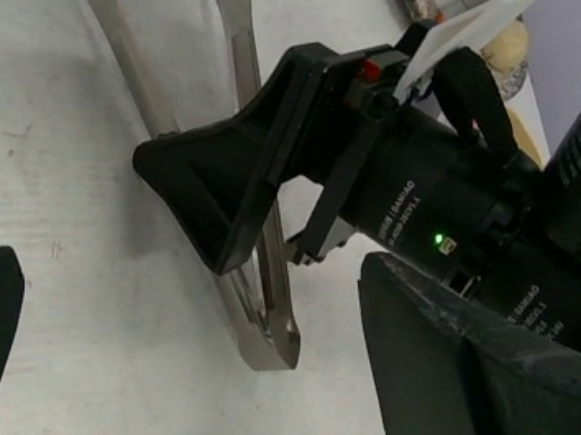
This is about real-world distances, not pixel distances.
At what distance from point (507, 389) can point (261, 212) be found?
18.2cm

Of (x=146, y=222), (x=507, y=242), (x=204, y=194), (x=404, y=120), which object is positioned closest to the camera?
(x=507, y=242)

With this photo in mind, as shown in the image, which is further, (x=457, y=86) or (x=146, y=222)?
(x=146, y=222)

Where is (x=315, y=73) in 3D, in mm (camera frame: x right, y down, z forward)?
(8, -48, 217)

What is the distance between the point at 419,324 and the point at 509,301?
127 millimetres

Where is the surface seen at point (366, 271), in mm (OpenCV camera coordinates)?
(16, 12, 146)

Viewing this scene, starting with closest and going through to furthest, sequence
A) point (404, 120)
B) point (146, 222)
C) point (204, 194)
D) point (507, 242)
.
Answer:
point (507, 242), point (404, 120), point (204, 194), point (146, 222)

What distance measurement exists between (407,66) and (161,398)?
0.18 m

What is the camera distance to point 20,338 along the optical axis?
0.25m

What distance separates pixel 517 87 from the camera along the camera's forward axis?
26.81 inches

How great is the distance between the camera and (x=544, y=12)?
32.59 inches

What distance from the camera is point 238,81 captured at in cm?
38.3

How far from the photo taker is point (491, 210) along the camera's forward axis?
0.748 ft

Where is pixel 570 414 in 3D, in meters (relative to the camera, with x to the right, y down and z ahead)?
(0.027, 0.019, 0.067)

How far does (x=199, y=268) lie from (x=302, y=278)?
83mm

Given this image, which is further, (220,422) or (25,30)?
(220,422)

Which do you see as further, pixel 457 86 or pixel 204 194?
pixel 204 194

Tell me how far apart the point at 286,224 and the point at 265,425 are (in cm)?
11.6

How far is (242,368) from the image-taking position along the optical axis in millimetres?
335

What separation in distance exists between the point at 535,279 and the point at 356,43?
321 mm

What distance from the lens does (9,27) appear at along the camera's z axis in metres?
0.27

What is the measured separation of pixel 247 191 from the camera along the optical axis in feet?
0.80

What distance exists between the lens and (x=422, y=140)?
0.24m
